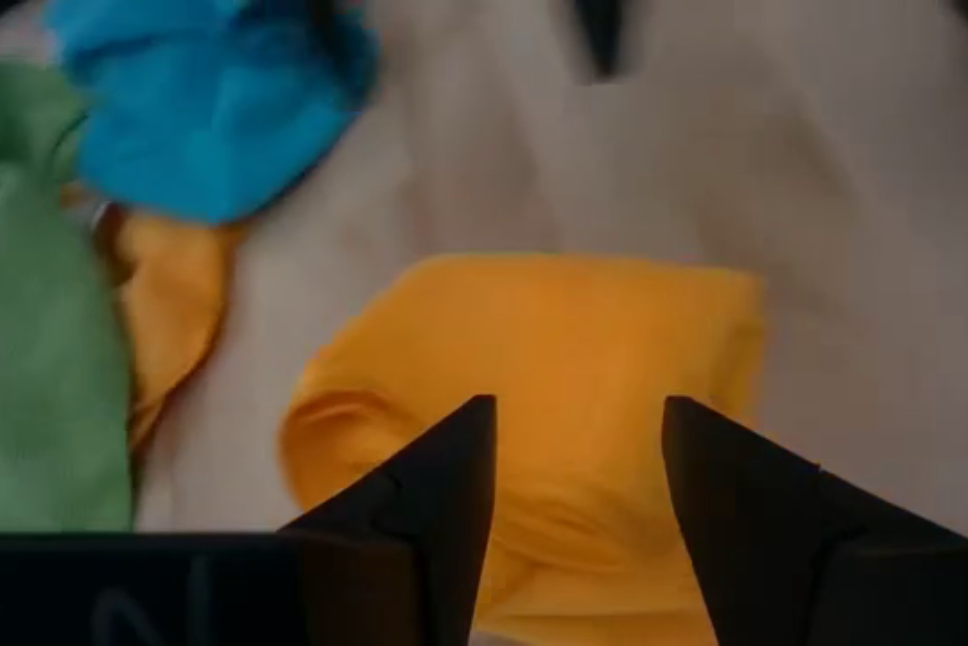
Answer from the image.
Straight-line distance, gripper fingertips to the towel at pixel (553, 359)?
(1) 11 cm (2) 5 cm
(2) 5 cm
